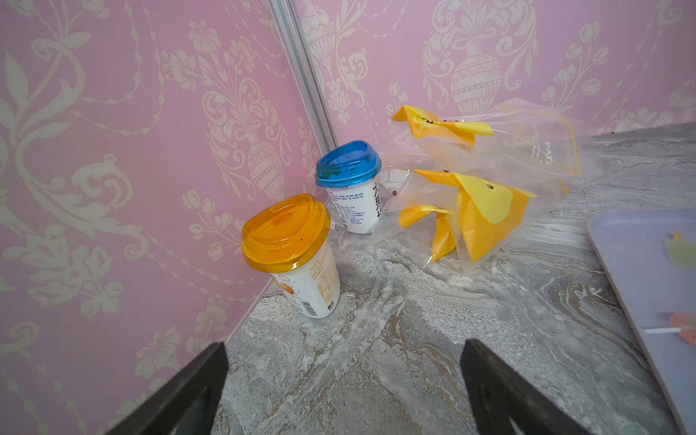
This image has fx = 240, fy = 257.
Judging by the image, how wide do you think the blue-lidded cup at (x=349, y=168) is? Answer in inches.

That'd be about 3.2 inches.

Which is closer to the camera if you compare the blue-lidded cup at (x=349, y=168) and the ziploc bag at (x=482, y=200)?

It's the ziploc bag.

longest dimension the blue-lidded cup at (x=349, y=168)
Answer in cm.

My estimate is 11.5 centimetres.

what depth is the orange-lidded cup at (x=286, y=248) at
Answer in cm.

Maybe 21.7 centimetres.

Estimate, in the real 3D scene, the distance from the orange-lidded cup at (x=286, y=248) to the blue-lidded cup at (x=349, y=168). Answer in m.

0.142 metres or so.

